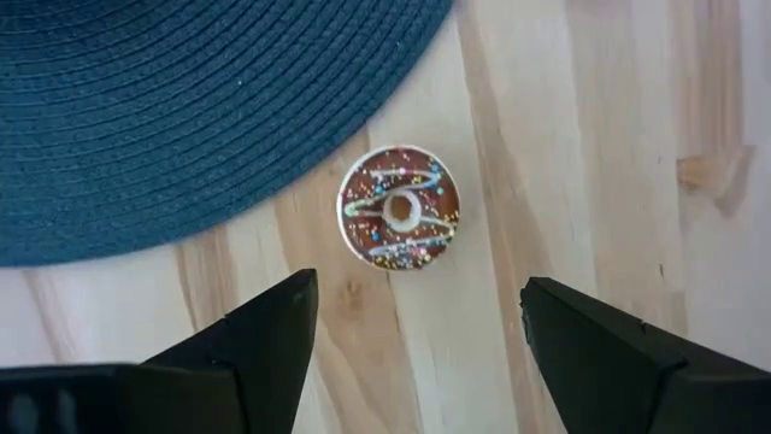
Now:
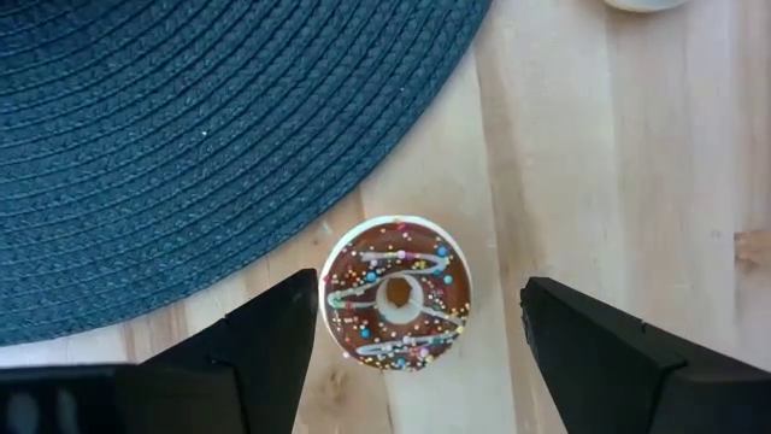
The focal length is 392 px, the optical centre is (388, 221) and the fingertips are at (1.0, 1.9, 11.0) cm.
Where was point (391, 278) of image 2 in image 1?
[395, 196]
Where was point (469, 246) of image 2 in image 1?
[457, 172]
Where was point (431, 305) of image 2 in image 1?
[428, 214]
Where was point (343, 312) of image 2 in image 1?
[357, 219]
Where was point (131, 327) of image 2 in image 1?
[182, 247]
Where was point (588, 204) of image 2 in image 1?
[554, 136]
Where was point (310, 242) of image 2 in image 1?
[326, 174]
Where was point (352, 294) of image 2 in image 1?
[364, 204]
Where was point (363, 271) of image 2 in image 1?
[372, 186]
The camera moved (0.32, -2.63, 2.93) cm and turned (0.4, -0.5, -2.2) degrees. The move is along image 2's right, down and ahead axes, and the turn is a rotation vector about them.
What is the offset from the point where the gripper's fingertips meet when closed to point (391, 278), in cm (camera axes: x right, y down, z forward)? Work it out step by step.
Match in image 1: (395, 196)
Lens distortion: small
Corrected for the turn = (395, 196) rotated by (-0.4, 0.5, 2.2) degrees = (399, 199)
Disparity in y = 199 - 278 = -79 px
Pixels from centre = 199 - 221 = -22 px
Depth = (focal length * move down - pixels from centre * move ahead) / disparity = (392 * (-2.63) - (-22) * 2.93) / (-79) = (-1030.96 - (-64.46)) / (-79) = -966.5 / (-79) = 12.2 cm
Right of the camera = (x - centre x) * depth / focal length = (391 - 388) * 12.2 / 392 = 0.1 cm
Down from the camera = (y - centre y) * depth / focal length = (278 - 221) * 12.2 / 392 = 1.8 cm
From the fingertips = (right, down, depth) - fingertips = (0.1, 1.8, 12.2) - (1.0, 1.9, 11.0) = (-0.9, -0.1, 1.2) cm
Between the fingers? maybe
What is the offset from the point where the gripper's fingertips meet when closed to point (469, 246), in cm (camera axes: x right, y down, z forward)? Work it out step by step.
Match in image 1: (457, 172)
Lens distortion: small
Corrected for the turn = (457, 172) rotated by (-0.4, 0.5, 2.2) degrees = (462, 177)
Disparity in y = 177 - 246 = -69 px
Pixels from centre = 177 - 221 = -44 px
Depth = (focal length * move down - pixels from centre * move ahead) / disparity = (392 * (-2.63) - (-44) * 2.93) / (-69) = (-1030.96 - (-128.92)) / (-69) = -902.04 / (-69) = 13.1 cm
Right of the camera = (x - centre x) * depth / focal length = (469 - 388) * 13.1 / 392 = 2.7 cm
Down from the camera = (y - centre y) * depth / focal length = (246 - 221) * 13.1 / 392 = 0.8 cm
From the fingertips = (right, down, depth) - fingertips = (2.7, 0.8, 13.1) - (1.0, 1.9, 11.0) = (1.7, -1.1, 2.1) cm
Between the fingers? no
